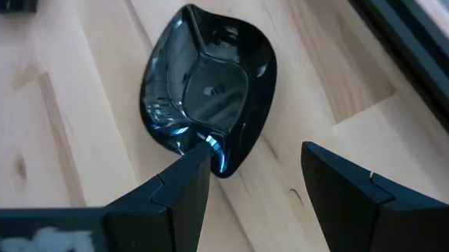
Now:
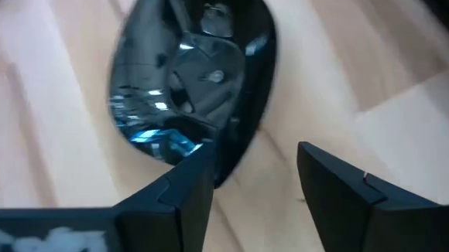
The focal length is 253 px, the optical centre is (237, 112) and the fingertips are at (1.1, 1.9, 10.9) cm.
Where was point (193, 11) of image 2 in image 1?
[209, 41]
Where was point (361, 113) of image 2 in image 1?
[337, 124]
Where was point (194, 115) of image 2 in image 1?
[207, 122]
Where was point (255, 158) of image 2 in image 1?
[256, 157]
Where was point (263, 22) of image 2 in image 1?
[267, 55]
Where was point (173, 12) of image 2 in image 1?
[194, 43]
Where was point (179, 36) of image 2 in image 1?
[197, 59]
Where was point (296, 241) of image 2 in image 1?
[291, 231]
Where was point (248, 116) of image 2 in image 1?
[252, 124]
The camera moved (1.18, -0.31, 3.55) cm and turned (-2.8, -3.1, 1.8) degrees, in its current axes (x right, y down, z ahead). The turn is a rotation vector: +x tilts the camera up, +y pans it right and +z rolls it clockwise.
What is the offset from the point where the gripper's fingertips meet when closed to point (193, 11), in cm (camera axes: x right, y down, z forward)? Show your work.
In image 1: (209, 41)
Lens distortion: small
Corrected for the turn = (209, 41) rotated by (2.8, 3.1, -1.8) degrees = (220, 29)
Shift in x = 220 − 193 = 27 px
Pixels from centre = 220 − 237 = -17 px
Depth = (focal length × move right − pixels from centre × move ahead) / shift = (253 × 1.18 − (-17) × 3.55) / 27 = (298.54 − (-60.35)) / 27 = 358.89 / 27 = 13.3 cm
Right of the camera = (x − centre x) × depth / focal length = (193 − 237) × 13.3 / 253 = -2.3 cm
Down from the camera = (y − centre y) × depth / focal length = (11 − 112) × 13.3 / 253 = -5.3 cm
From the fingertips = (right, down, depth) − fingertips = (-2.3, -5.3, 13.3) − (1.1, 1.9, 10.9) = (-3.4, -7.2, 2.4) cm
Would the fingertips close on that exact spot? no
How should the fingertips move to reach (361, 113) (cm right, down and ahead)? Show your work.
In image 1: (337, 124)
Lens distortion: small
Corrected for the turn = (337, 124) rotated by (2.8, 3.1, -1.8) degrees = (353, 108)
Shift in x = 353 − 361 = -8 px, too small to triangulate
Estimated depth ≈ 11.3 cm
Right of the camera = (x − centre x) × depth / focal length = (361 − 237) × 11.3 / 253 = 5.5 cm
Down from the camera = (y − centre y) × depth / focal length = (113 − 112) × 11.3 / 253 = 0.0 cm
From the fingertips = (right, down, depth) − fingertips = (5.5, 0.0, 11.3) − (1.1, 1.9, 10.9) = (4.4, -1.9, 0.4) cm
Would the fingertips close on that exact spot? maybe
